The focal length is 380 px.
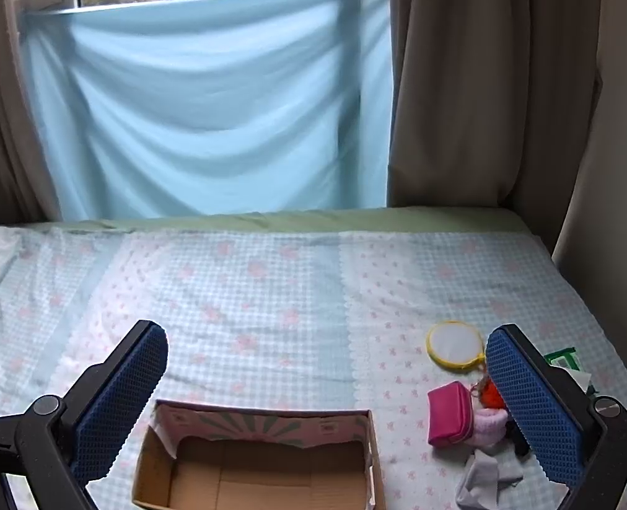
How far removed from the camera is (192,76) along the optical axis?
3.332ft

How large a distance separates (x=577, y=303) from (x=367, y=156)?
0.769 m

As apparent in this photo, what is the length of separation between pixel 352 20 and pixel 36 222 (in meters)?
1.257

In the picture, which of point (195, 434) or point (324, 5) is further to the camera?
point (324, 5)

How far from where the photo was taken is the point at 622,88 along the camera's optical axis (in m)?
0.633

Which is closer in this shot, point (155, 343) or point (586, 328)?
point (155, 343)

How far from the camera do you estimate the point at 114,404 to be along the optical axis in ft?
0.274

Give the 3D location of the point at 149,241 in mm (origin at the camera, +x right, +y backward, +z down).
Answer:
(-440, -961, -28)

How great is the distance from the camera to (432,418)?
535 mm

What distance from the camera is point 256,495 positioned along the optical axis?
0.478 meters

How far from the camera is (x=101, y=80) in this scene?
1000 mm

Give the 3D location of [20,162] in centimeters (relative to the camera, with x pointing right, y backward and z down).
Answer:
(-97.8, -96.1, -27.5)

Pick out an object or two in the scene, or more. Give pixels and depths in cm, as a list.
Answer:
- open cardboard box [261,469]: 51.2 cm

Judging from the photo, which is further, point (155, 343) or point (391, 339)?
point (391, 339)

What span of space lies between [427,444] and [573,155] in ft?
2.791

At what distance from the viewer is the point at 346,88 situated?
3.451ft

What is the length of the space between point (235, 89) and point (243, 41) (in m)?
0.149

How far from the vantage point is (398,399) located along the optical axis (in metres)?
0.605
